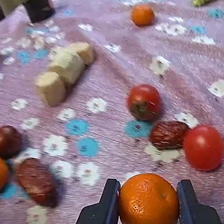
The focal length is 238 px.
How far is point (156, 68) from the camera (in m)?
0.240
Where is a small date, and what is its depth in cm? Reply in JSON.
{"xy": [168, 134], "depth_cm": 17.9}
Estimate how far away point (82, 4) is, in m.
0.417
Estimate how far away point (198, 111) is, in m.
0.199
